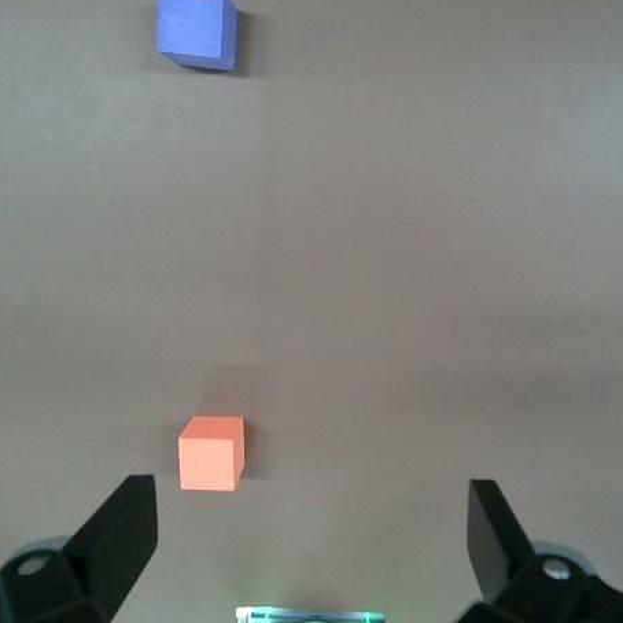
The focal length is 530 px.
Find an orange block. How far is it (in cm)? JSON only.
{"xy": [212, 454], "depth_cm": 58.3}
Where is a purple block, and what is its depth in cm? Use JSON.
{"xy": [195, 25], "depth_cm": 48.0}
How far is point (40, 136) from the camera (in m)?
0.563
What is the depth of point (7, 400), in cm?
62.7
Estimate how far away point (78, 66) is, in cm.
54.8
